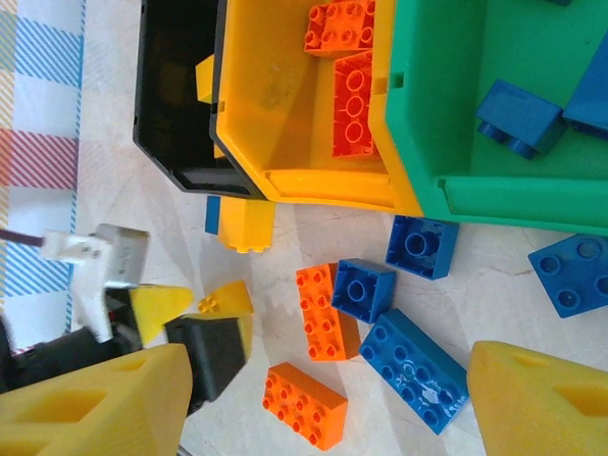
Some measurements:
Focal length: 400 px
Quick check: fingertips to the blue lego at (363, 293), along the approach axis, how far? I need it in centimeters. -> approximately 12.9 cm
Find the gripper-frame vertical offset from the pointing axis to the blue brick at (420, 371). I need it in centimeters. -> down 10.4 cm
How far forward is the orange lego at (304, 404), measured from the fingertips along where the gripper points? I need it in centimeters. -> approximately 12.0 cm
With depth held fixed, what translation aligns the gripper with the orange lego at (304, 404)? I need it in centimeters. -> left 1.4 cm, down 16.7 cm
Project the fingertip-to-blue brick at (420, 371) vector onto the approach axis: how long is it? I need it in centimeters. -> approximately 9.2 cm
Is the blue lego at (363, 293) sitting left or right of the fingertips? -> right
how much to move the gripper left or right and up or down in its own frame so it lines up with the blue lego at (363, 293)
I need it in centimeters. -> right 2.3 cm, down 7.9 cm
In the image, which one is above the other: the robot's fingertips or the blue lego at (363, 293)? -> the blue lego at (363, 293)
